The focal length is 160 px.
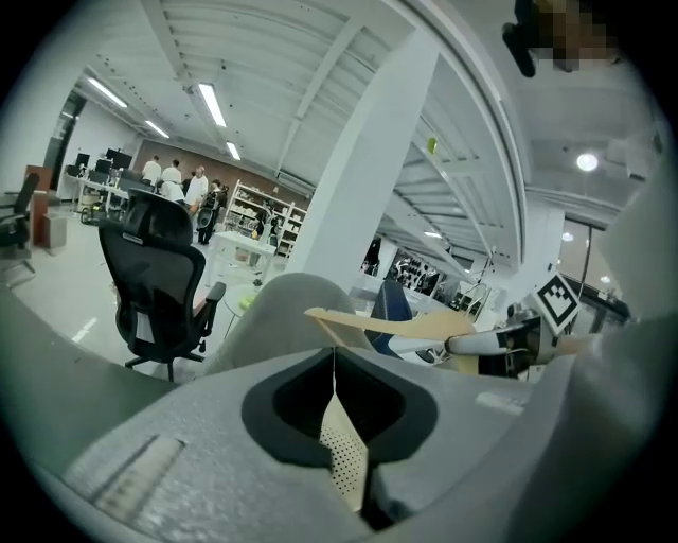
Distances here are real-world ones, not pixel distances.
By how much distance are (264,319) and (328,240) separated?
1.003 ft

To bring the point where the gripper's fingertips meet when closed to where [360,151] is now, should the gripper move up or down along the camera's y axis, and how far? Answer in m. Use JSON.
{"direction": "up", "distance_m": 0.445}

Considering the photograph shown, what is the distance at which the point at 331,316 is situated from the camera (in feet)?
0.90

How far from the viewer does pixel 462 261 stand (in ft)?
13.89

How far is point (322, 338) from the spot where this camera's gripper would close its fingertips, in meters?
0.37

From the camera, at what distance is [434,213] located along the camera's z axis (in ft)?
4.56

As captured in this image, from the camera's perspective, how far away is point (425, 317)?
215mm

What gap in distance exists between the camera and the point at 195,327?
0.71m

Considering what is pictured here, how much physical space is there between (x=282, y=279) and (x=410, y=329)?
0.991ft

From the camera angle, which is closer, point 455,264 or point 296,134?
point 455,264

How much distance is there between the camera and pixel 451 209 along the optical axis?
111.9cm

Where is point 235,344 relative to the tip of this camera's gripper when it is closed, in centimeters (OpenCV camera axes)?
(-20.5, 9.5, 15.9)

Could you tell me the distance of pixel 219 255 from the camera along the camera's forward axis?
10.345ft

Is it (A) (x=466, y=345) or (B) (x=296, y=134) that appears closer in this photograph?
(A) (x=466, y=345)

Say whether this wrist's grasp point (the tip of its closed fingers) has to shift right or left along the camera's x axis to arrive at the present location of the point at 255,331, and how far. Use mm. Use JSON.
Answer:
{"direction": "left", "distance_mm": 186}

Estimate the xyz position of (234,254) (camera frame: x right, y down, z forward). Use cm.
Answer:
(-230.3, -34.5, 328.7)

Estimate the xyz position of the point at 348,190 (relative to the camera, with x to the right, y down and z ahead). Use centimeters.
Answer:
(3.9, -25.5, 48.5)

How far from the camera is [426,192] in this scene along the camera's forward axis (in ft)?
3.60

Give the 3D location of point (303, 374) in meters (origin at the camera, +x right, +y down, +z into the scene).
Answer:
(-0.016, 0.051, 0.068)

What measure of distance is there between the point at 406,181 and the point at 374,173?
2.669 ft

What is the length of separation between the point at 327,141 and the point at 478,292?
498.2 centimetres

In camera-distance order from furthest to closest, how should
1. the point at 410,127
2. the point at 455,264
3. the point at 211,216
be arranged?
the point at 211,216 → the point at 455,264 → the point at 410,127

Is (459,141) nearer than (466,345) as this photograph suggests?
No

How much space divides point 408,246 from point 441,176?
737 mm

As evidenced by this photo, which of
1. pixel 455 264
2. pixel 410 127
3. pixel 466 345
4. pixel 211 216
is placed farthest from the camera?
pixel 211 216

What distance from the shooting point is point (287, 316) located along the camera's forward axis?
1.285ft

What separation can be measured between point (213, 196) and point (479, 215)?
220.86 inches
